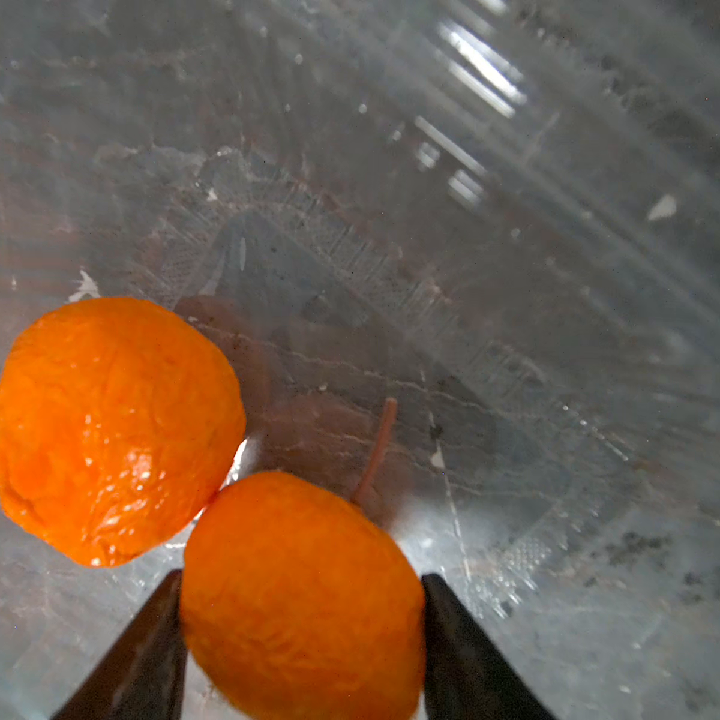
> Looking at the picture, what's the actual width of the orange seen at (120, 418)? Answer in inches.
Roughly 2.1 in.
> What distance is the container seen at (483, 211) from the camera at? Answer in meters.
Roughly 0.098 m.
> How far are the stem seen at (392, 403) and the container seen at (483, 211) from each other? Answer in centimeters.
Roughly 5.1 cm.
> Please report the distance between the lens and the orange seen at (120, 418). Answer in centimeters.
Roughly 7.9 cm.
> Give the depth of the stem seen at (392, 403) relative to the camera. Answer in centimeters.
Roughly 11.0 cm.
